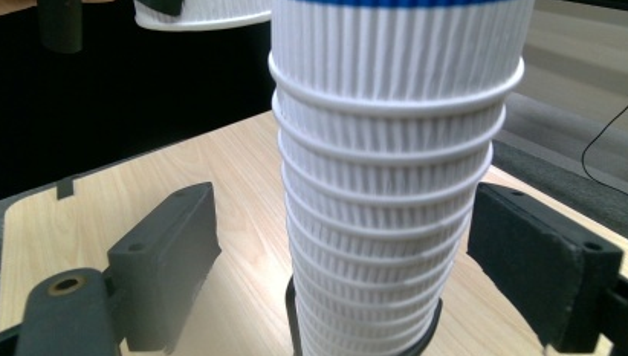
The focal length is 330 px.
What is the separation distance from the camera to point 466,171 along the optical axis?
9.6cm

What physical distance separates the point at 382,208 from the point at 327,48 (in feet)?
0.16

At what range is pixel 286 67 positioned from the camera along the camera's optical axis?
9.5 cm

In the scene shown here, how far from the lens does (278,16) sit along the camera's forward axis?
92 mm

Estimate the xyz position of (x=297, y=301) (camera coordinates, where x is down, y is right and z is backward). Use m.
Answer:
(0.069, -0.009, -0.186)

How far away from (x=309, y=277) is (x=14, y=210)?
51.1cm

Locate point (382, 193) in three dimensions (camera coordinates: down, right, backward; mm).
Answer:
(5, 20, -99)

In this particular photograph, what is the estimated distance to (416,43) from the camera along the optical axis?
0.07 meters

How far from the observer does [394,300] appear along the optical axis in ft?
0.44

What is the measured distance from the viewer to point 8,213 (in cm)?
44.6

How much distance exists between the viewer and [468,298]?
0.33m

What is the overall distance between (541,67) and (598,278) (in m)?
1.64

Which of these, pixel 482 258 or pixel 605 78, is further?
pixel 605 78

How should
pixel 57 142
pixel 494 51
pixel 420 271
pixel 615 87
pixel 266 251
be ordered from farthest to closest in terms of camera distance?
1. pixel 615 87
2. pixel 57 142
3. pixel 266 251
4. pixel 420 271
5. pixel 494 51

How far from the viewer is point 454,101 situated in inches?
3.21

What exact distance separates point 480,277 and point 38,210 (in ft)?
1.84

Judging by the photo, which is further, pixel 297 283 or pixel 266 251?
pixel 266 251
